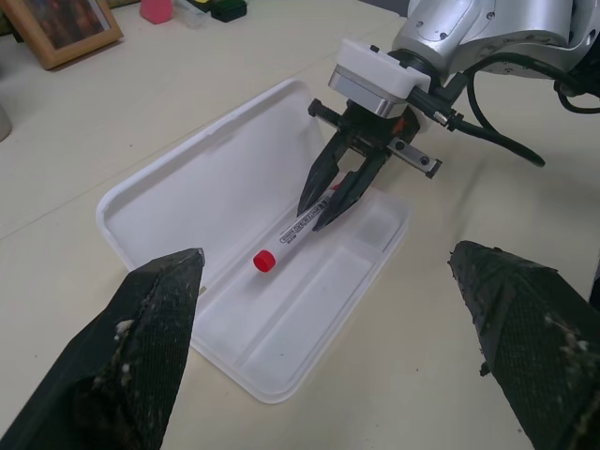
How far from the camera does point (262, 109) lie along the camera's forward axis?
278mm

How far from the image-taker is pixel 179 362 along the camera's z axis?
81 mm

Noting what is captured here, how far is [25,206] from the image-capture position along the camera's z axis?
1.051 ft

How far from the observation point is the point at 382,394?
234 millimetres

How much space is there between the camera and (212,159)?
0.255 m

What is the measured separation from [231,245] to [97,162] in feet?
0.610

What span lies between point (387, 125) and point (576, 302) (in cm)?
22.0

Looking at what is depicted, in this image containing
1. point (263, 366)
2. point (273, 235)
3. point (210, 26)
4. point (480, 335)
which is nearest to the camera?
point (480, 335)

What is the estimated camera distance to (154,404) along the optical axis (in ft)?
0.221

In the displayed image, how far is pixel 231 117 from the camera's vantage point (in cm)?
25.7

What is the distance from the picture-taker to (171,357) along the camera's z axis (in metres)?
0.076

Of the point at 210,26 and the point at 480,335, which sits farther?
the point at 210,26

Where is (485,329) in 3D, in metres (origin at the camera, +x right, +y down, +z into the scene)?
(0.043, 0.024, 0.085)

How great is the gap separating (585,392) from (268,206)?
0.839 feet

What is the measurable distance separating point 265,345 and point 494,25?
0.820 feet

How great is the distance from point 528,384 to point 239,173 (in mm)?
232

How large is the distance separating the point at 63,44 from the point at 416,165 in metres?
0.499

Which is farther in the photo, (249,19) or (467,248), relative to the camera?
(249,19)

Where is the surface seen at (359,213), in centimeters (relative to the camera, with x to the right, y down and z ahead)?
(5.2, -1.2, 32.3)

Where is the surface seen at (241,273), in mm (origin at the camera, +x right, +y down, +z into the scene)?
(-43, 34, 275)

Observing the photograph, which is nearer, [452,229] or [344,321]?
[344,321]

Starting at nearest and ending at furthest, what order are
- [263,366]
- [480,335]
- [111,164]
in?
[480,335] < [263,366] < [111,164]

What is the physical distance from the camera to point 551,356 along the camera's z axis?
0.210 feet
